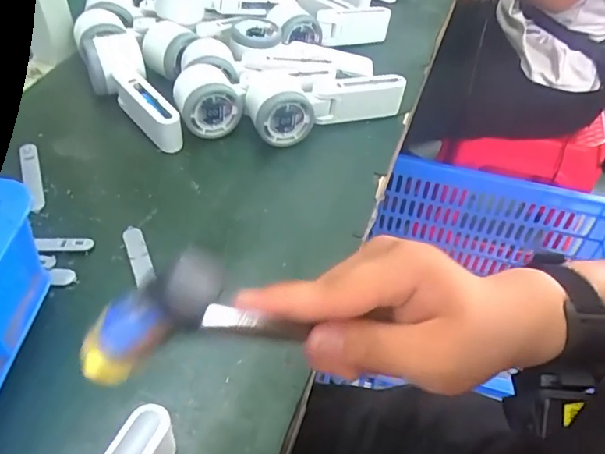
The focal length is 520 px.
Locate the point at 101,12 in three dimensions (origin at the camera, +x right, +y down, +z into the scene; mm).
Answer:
(-225, -240, 581)

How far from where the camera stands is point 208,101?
499 mm

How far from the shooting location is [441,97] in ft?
3.231

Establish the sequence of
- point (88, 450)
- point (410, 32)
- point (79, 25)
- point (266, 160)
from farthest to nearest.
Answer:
1. point (410, 32)
2. point (79, 25)
3. point (266, 160)
4. point (88, 450)

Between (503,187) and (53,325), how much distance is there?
87.8 centimetres

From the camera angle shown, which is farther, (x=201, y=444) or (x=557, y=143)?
(x=557, y=143)

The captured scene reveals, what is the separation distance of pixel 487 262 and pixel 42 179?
3.175 feet

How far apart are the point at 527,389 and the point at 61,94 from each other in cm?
54.8

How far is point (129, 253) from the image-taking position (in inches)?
16.44

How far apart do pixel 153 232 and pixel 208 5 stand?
13.05 inches

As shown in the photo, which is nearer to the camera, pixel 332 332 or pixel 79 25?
pixel 332 332

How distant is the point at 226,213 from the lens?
44.4 cm

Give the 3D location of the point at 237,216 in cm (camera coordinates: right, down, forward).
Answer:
(-5.5, -0.9, 43.9)

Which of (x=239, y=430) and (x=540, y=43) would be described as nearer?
(x=239, y=430)

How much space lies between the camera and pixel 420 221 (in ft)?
3.747

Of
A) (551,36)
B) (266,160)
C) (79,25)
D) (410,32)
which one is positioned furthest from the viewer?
(551,36)

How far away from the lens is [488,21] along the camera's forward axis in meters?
0.939

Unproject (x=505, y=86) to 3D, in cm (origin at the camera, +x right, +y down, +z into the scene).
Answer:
(37.1, -25.6, 94.5)

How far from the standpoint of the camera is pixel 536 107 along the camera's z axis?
990mm

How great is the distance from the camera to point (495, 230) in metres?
1.116

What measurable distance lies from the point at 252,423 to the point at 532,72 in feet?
2.789

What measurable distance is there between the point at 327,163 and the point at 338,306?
278mm

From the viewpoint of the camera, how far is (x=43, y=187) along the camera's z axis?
0.464m
